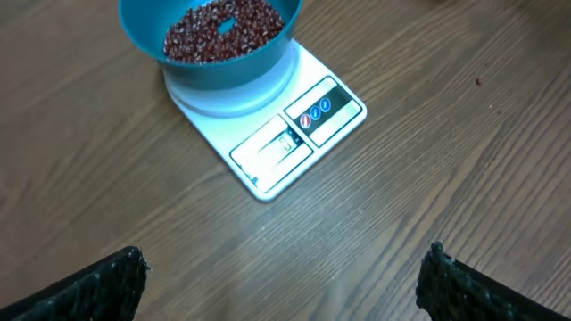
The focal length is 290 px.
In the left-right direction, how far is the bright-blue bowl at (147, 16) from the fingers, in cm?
left 14.0
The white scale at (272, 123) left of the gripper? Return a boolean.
true
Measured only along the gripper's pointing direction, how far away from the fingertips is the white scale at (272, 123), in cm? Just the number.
21.8
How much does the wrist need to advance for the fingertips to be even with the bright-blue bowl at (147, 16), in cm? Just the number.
25.3
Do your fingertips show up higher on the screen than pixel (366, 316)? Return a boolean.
true
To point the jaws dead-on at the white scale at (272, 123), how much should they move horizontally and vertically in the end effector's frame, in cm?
left 1.5 and down 2.5
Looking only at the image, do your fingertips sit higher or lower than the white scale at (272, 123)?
lower
